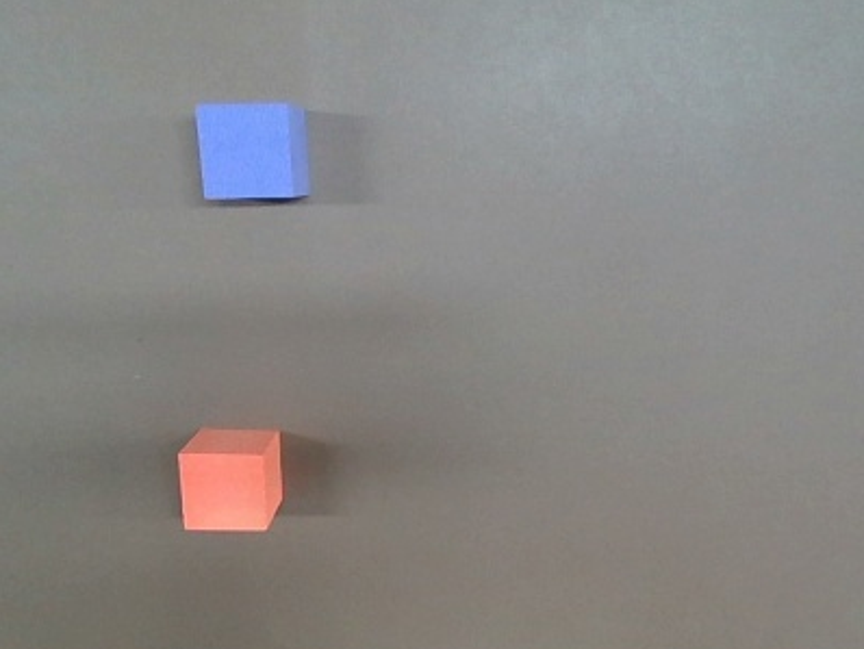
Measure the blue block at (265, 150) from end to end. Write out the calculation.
Real size ≈ 6.9 cm
Edges: (200, 150), (307, 150)
Apparent size = 307 - 200 = 107 px
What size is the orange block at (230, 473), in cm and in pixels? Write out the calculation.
Real size ≈ 7.7 cm
Edges: (230, 430), (230, 530)
Apparent size = 530 - 430 = 100 px
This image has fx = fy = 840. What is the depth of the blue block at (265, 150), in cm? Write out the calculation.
Depth = focal length * real size / apparent size = 840 * 6.9 / 107 = 54.2 cm
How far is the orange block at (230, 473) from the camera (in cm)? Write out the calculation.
Depth = focal length * real size / apparent size = 840 * 7.7 / 100 = 64.7 cm
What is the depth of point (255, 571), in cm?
70.3
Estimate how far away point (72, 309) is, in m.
0.638
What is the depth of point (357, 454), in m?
0.674
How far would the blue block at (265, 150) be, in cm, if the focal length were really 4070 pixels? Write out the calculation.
Depth = focal length * real size / apparent size = 4070 * 6.9 / 107 = 262.5 cm
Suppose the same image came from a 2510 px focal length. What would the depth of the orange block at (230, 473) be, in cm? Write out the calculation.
Depth = focal length * real size / apparent size = 2510 * 7.7 / 100 = 193.3 cm
